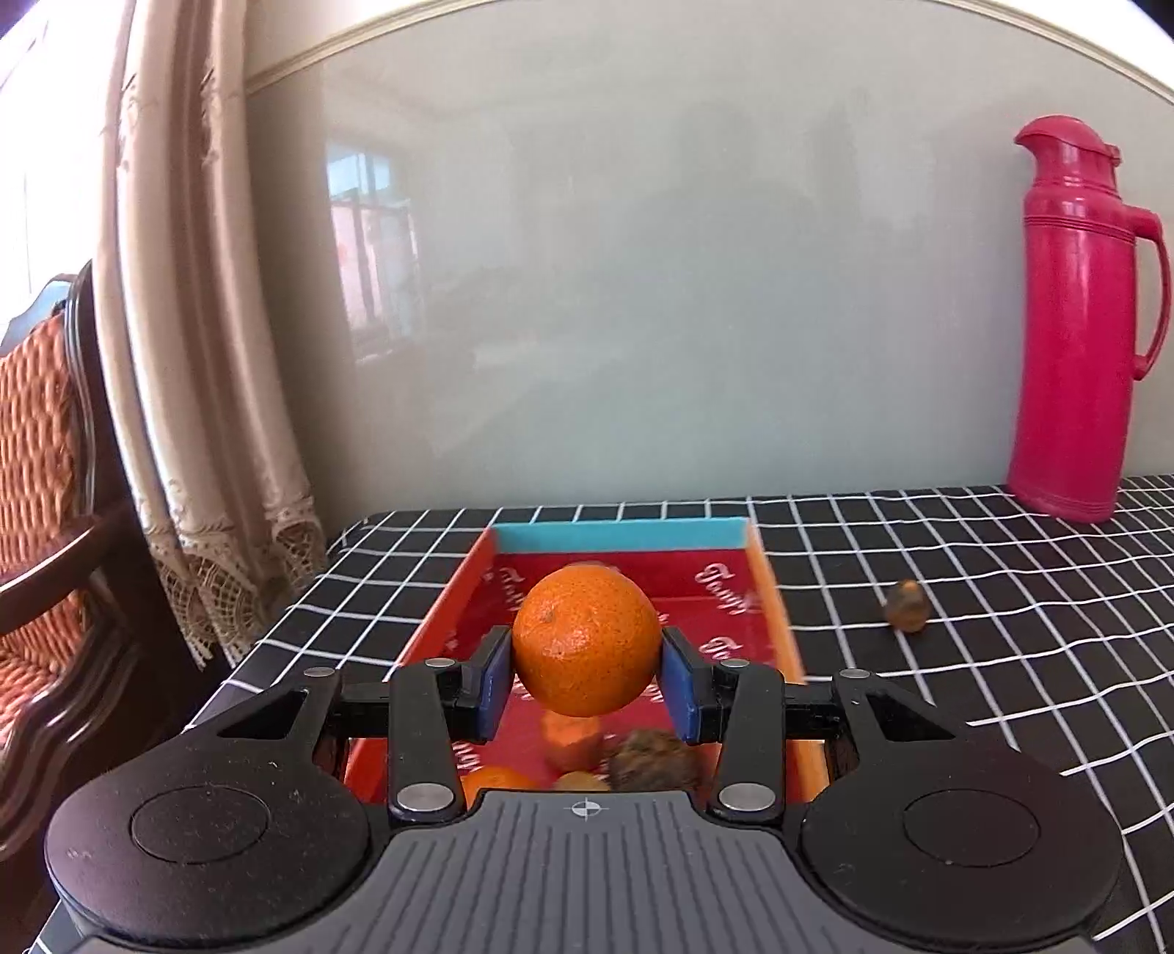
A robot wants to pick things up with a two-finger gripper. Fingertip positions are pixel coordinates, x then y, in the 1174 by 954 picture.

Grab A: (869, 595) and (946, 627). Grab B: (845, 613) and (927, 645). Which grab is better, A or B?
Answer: A

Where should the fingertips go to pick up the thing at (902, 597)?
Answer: [[866, 628], [939, 599]]

